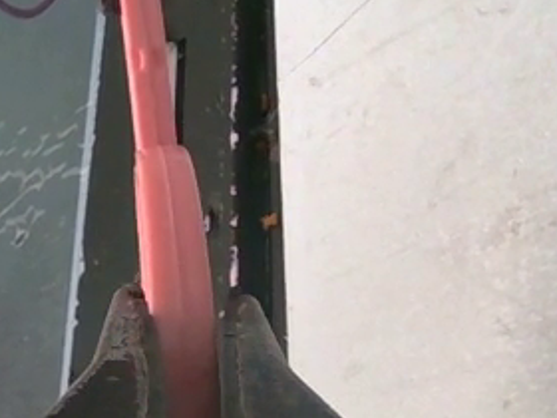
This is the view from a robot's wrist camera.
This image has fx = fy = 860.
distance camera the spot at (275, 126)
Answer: 435 mm.
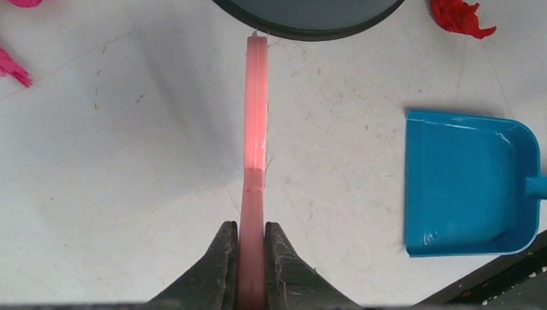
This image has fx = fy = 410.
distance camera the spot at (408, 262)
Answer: 356 mm.
